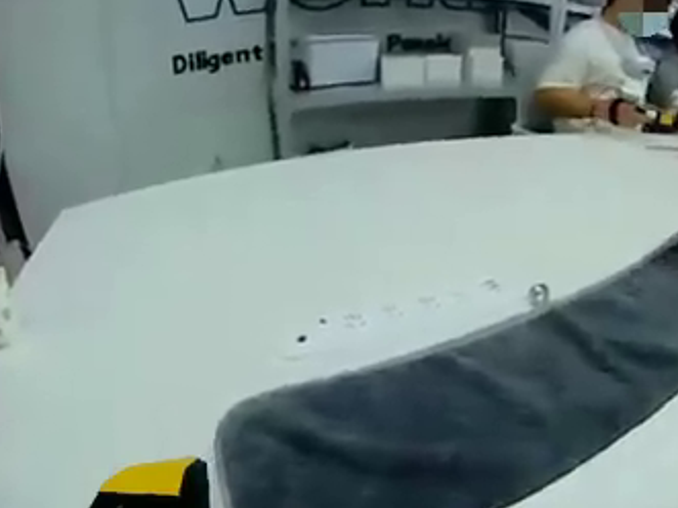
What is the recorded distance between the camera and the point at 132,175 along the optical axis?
93.84 inches

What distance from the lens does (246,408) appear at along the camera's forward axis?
0.334m

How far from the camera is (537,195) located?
0.714 meters

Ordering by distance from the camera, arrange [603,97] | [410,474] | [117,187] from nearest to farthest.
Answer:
[410,474], [603,97], [117,187]

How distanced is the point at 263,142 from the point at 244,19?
2.470 ft

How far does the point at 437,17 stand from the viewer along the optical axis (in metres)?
2.448

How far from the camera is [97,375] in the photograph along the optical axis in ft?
1.331

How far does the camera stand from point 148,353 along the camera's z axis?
17.08 inches

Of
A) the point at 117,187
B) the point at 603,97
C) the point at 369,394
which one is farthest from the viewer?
the point at 117,187

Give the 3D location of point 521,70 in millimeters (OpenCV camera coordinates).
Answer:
(661, -721, 1461)

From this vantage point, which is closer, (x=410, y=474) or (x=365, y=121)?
(x=410, y=474)

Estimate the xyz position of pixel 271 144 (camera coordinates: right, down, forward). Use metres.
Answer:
(-0.430, -0.654, 2.571)

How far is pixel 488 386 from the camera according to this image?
0.336m

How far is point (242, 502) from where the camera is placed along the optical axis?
26.1cm

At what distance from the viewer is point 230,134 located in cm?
248.5

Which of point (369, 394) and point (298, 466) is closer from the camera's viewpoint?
point (298, 466)

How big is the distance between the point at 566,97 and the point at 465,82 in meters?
1.235

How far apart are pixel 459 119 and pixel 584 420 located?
8.949 ft

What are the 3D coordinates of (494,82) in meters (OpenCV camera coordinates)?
(0.860, -1.017, 2.287)

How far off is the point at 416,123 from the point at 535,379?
8.360ft

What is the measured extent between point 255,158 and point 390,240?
2156 mm

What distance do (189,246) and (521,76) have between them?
139.8 centimetres

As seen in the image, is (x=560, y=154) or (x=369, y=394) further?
(x=560, y=154)
